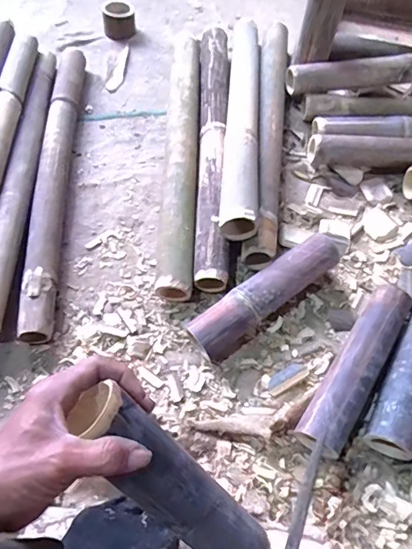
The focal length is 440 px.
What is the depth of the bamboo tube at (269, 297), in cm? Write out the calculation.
Opposite edges: (200, 346), (341, 238)
True size ≈ 26.8 cm
Size in pixels = √((341 − 200)² + (346 − 238)²) = 178 px
Distance = focal length × true size / size in pixels = 440 × 26.8 / 178 = 66.2 cm
